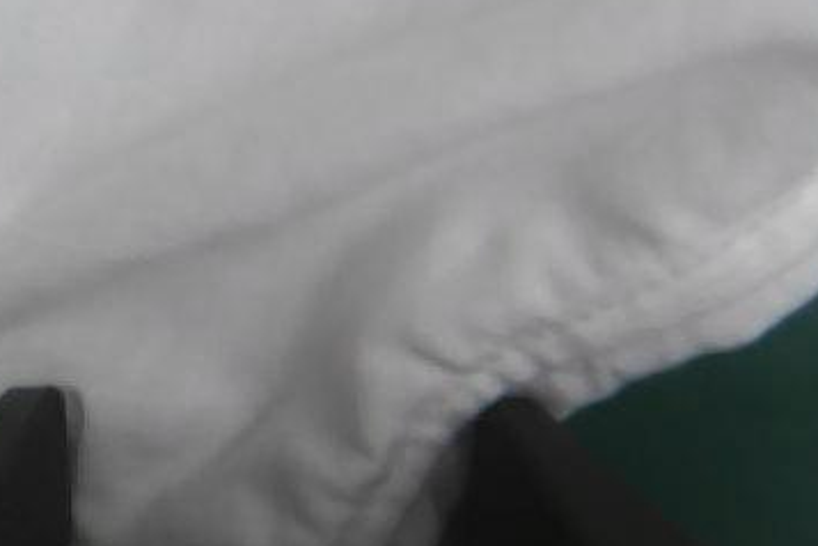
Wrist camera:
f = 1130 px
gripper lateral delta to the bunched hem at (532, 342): Right 25 mm
